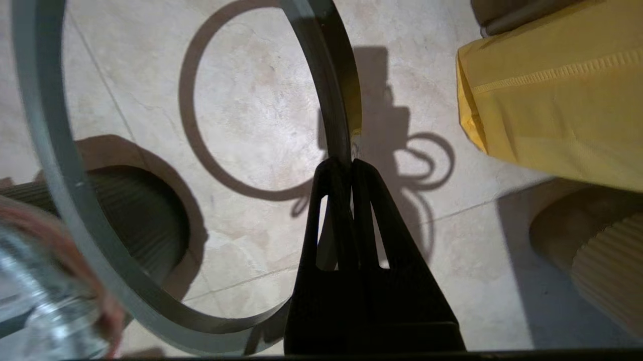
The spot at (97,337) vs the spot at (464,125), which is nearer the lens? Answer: the spot at (97,337)
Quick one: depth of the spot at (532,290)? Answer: 521 mm
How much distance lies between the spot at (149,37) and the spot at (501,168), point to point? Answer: 537 mm
